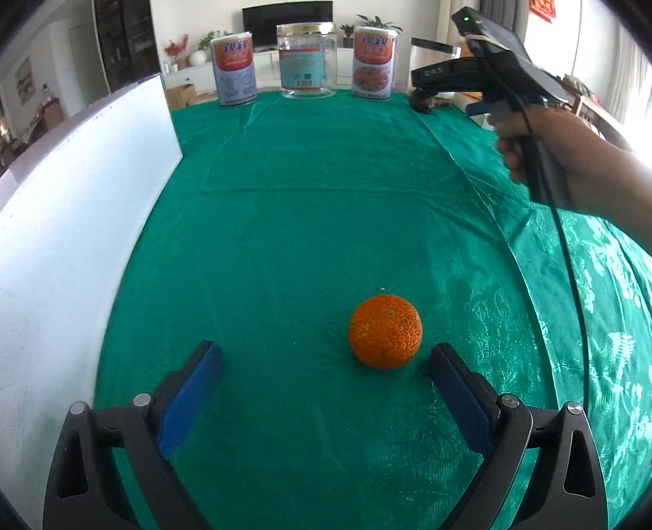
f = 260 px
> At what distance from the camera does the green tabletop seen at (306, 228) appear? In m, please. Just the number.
0.163
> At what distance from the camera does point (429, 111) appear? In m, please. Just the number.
0.312
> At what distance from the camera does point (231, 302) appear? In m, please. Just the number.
0.130
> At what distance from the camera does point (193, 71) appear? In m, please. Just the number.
1.857
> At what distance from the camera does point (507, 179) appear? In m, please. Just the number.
0.214
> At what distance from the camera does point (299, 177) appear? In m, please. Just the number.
0.197
